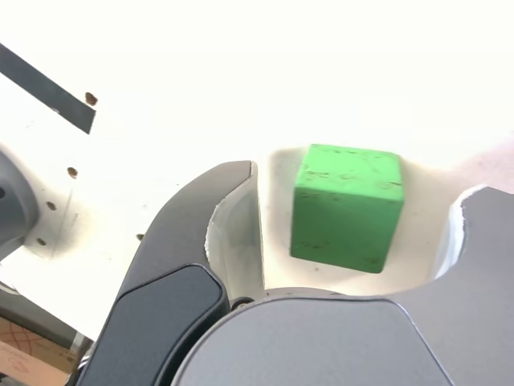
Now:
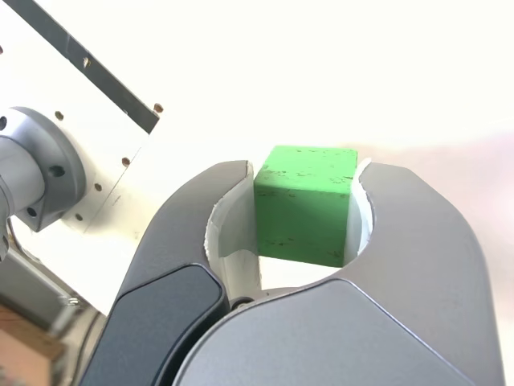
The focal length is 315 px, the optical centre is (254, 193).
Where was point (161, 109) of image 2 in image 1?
[94, 100]
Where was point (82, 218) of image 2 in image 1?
[45, 242]
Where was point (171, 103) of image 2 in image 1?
[104, 93]
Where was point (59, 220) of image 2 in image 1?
[22, 247]
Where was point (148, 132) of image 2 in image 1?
[87, 131]
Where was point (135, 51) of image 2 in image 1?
[43, 25]
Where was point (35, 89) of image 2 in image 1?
out of view
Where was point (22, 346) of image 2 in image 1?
[46, 366]
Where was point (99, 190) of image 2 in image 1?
[53, 209]
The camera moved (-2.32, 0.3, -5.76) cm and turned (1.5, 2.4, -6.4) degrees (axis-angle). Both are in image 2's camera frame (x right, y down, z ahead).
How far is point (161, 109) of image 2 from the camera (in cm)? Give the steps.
In image 1: (94, 100)
Lens distortion: small
Corrected for the turn = (94, 100) rotated by (-1.5, -2.4, 6.4) degrees = (90, 89)
Parallax in x = 90 − 161 = -71 px
Pixels from centre = 90 − 254 = -164 px
Depth = (focal length × move right − pixels from centre × move ahead) / parallax = (315 × (-2.32) − (-164) × (-5.76)) / (-71) = (-730.8 − 944.64) / (-71) = -1675.44 / (-71) = 23.6 cm
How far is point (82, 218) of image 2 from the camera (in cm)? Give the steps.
In image 1: (45, 242)
Lens distortion: small
Corrected for the turn = (45, 242) rotated by (-1.5, -2.4, 6.4) degrees = (20, 227)
Parallax in x = 20 − 82 = -62 px
Pixels from centre = 20 − 254 = -234 px
Depth = (focal length × move right − pixels from centre × move ahead) / parallax = (315 × (-2.32) − (-234) × (-5.76)) / (-62) = (-730.8 − 1347.84) / (-62) = -2078.64 / (-62) = 33.5 cm
